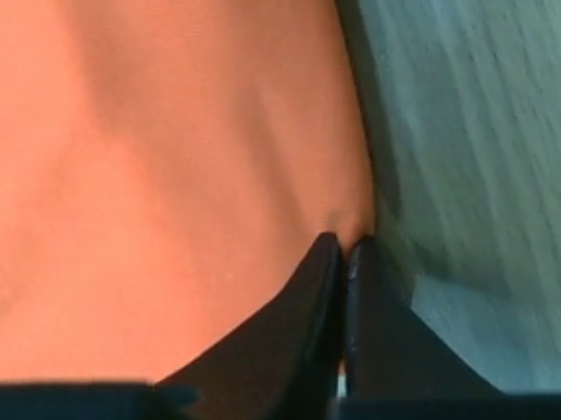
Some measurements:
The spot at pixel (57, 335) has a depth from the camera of 7.4 inches.
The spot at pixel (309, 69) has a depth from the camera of 5.6 inches.
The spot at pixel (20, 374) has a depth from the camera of 7.8 inches.
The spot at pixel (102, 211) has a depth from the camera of 6.7 inches.
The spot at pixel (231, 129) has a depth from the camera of 6.0 inches.
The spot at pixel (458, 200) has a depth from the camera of 5.7 inches.
